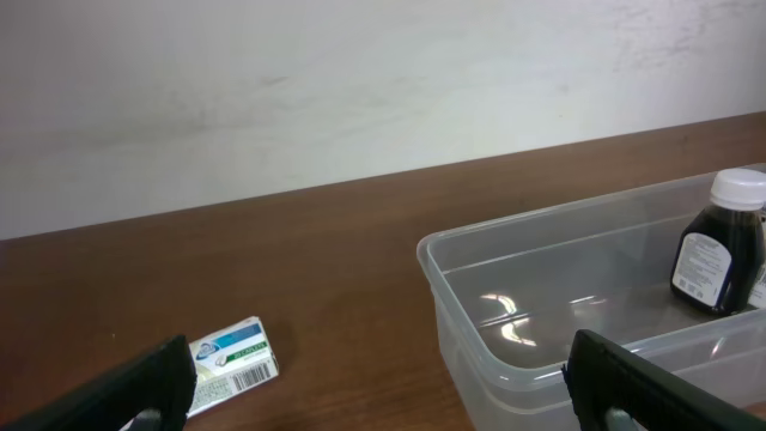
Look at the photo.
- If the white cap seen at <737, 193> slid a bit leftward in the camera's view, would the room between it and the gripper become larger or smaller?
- Smaller.
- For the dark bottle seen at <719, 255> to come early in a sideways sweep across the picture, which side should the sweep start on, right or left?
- Right.
